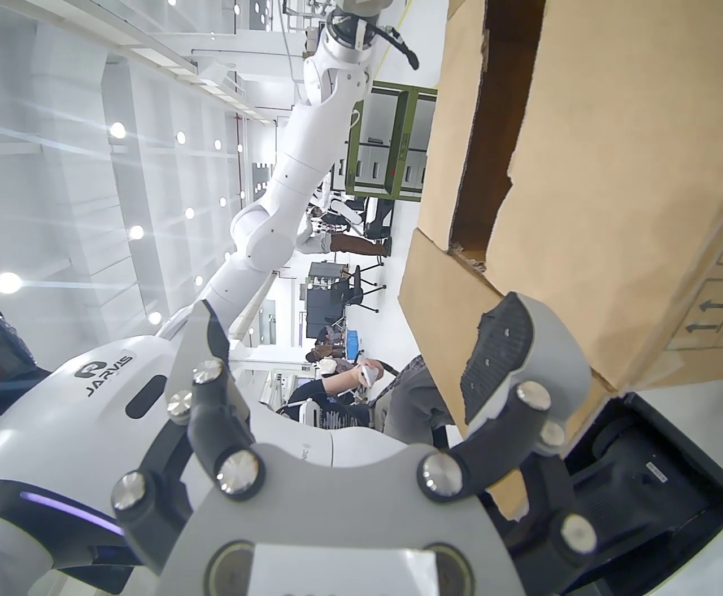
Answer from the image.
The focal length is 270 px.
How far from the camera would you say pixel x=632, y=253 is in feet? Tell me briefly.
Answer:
I'd say 0.3 feet.
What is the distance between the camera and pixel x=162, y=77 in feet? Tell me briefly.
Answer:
Close to 14.7 feet.
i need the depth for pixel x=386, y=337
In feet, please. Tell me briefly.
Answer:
It's about 10.9 feet away.
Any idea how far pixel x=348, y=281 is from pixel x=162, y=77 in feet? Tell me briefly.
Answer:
That's roughly 16.1 feet.
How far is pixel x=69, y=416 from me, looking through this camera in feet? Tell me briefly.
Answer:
Maybe 0.9 feet.
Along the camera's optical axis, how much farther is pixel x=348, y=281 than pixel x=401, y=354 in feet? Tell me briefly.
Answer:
Just about 4.4 feet.
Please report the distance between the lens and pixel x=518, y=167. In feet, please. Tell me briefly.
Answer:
About 0.5 feet.
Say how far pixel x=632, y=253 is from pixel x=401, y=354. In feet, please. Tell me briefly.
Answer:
The distance is about 9.1 feet.
